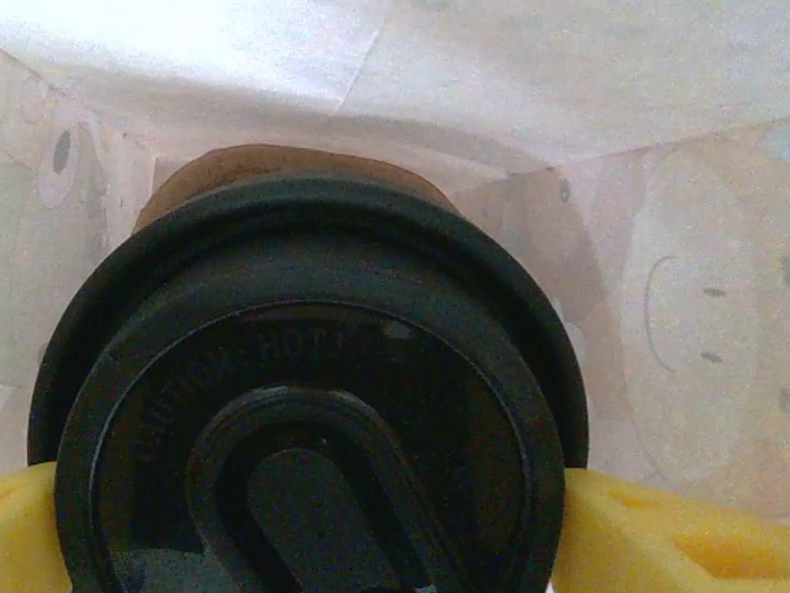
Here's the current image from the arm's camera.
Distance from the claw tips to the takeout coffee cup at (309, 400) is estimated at 28 millimeters.
